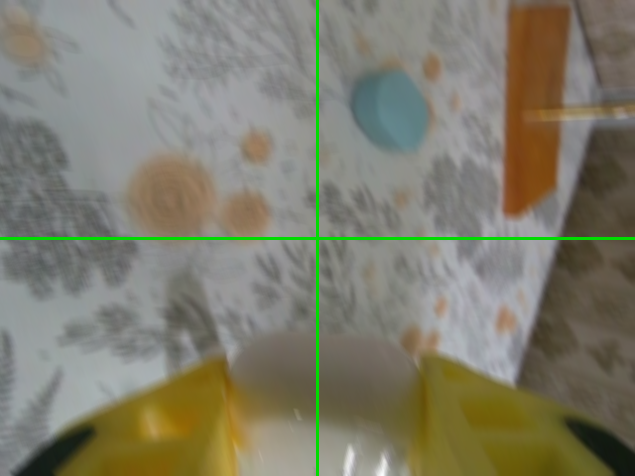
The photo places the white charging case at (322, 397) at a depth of 3 inches.
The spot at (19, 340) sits 6 inches from the camera.
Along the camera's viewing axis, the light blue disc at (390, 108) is 10 inches out.
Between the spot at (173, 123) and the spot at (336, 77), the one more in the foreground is the spot at (173, 123).
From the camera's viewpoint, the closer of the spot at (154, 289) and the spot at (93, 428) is the spot at (93, 428).
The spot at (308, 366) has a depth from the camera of 3 inches.
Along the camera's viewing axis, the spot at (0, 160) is 5 inches out.
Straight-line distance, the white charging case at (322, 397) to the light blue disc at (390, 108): 8 inches.
